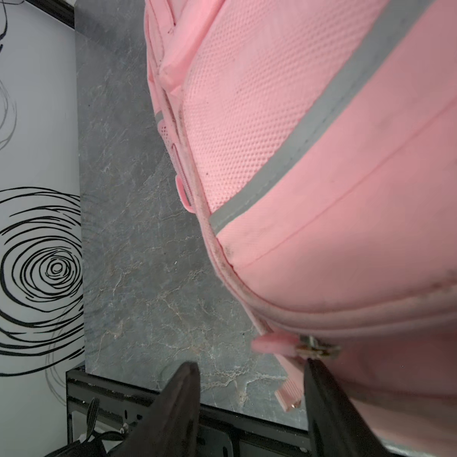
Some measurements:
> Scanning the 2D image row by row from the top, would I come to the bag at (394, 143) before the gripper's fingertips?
Yep.
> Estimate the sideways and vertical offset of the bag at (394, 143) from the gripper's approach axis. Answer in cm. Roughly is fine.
Right by 4 centimeters, up by 8 centimeters.
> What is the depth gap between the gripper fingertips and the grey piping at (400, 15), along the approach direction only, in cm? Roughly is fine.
2 centimeters.
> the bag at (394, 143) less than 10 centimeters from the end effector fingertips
Yep.
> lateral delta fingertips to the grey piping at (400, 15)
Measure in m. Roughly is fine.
Right by 0.04 meters.
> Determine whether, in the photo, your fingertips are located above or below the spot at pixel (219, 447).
Above.
